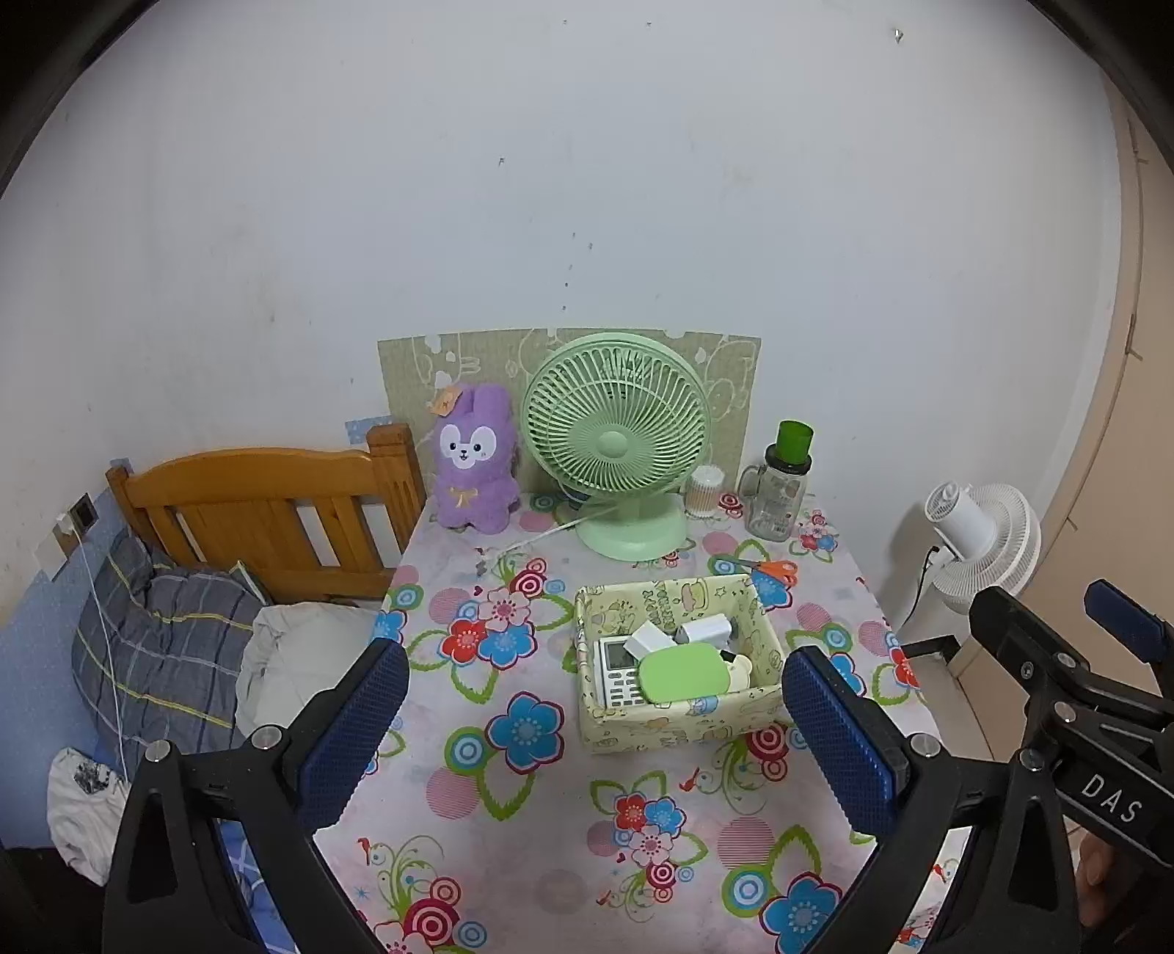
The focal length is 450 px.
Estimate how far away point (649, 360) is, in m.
0.443
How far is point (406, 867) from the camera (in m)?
0.299
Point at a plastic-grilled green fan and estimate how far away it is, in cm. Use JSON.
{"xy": [613, 412], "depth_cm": 46.7}
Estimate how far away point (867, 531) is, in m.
0.871
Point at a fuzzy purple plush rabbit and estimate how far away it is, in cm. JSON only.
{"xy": [475, 439], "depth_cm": 64.2}
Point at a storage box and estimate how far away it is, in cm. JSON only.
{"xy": [605, 610], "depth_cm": 48.9}
